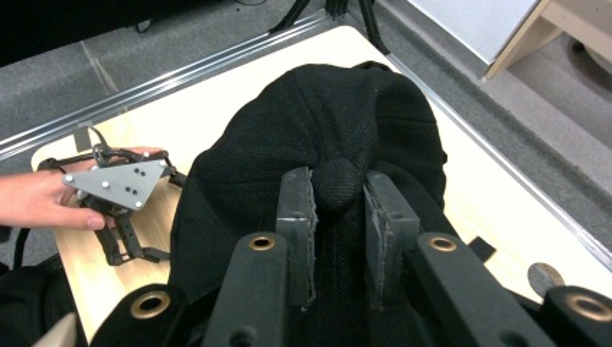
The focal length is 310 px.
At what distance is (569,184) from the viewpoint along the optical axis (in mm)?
1197

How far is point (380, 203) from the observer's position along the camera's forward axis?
3.31 inches

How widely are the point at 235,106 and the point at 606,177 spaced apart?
1464 mm

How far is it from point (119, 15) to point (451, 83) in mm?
1463

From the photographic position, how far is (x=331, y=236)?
95mm

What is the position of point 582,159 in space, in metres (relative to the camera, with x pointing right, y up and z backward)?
(1.108, 0.054, -1.246)

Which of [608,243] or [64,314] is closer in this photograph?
[64,314]

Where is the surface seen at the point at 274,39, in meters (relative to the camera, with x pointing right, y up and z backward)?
(-0.140, 0.613, -1.441)

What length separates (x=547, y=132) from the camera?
130.4cm

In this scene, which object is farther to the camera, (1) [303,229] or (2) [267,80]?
(2) [267,80]

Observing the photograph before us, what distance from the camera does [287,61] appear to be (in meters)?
0.581

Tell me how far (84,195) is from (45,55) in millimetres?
1520

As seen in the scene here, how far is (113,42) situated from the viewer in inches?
57.32

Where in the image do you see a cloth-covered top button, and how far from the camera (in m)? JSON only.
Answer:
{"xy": [338, 184], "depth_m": 0.095}

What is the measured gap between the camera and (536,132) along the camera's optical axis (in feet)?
4.269

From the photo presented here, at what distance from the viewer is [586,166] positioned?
4.033 feet

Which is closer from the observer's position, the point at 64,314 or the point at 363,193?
the point at 363,193

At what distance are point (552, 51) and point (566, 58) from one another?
0.073 m
